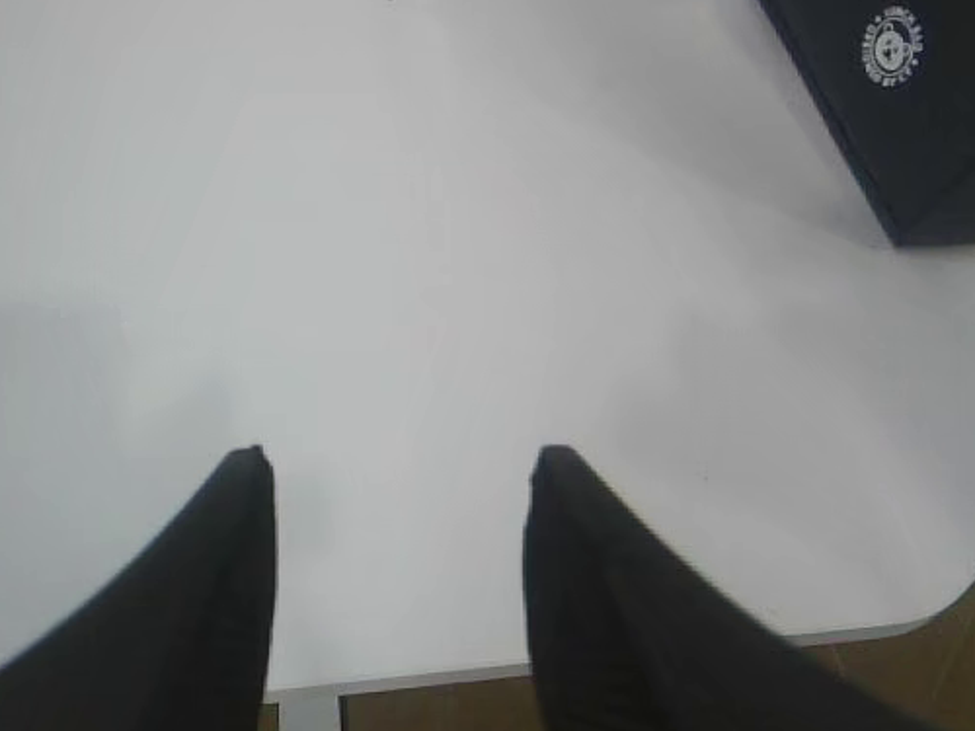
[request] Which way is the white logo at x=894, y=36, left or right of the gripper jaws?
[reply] Right
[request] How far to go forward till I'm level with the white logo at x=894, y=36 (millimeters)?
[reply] About 334 mm
